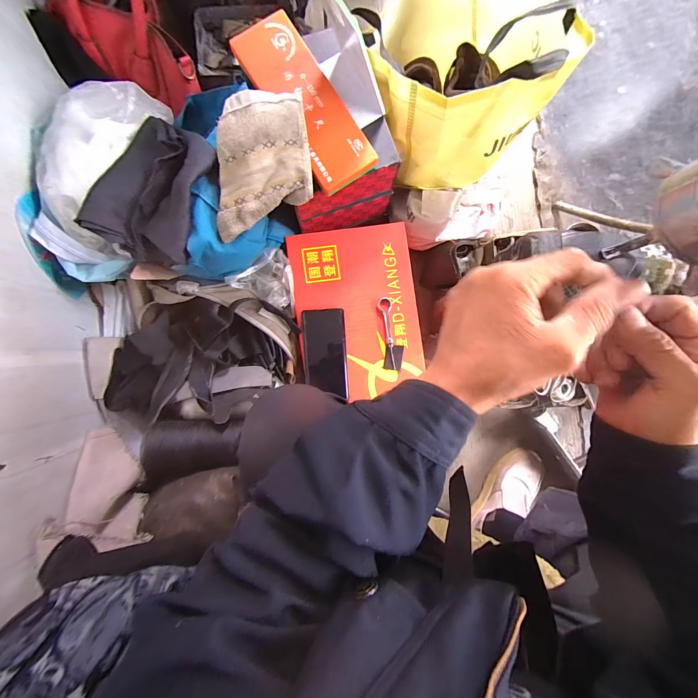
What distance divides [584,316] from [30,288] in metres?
0.63

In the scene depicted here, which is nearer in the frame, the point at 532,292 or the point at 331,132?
the point at 532,292

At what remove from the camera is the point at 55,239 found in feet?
1.39

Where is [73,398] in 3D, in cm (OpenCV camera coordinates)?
(-40.2, 7.2, 45.6)

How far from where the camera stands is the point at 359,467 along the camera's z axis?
0.637 ft

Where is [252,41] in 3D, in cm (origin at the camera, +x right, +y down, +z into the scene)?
(-12.6, -40.5, 40.5)

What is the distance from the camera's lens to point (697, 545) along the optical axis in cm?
20.1

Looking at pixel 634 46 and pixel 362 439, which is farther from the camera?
pixel 634 46

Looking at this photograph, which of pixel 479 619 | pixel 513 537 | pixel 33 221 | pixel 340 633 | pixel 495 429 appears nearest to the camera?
pixel 340 633

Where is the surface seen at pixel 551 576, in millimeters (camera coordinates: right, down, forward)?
(289, 323, 439)

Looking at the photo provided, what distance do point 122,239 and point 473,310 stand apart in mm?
473

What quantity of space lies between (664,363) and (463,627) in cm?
21.1

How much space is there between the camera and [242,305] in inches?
20.87

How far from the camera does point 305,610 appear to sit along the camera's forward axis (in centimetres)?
19.6

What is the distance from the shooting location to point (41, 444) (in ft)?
1.38

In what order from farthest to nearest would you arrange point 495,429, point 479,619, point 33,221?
1. point 495,429
2. point 33,221
3. point 479,619

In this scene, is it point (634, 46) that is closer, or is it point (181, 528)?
point (181, 528)

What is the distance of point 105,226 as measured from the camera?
0.41 m

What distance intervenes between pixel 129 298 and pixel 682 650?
30.11 inches

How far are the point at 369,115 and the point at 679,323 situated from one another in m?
0.42

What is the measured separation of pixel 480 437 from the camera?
0.68 metres

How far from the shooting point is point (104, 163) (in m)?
0.43

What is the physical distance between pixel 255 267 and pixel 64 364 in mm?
319
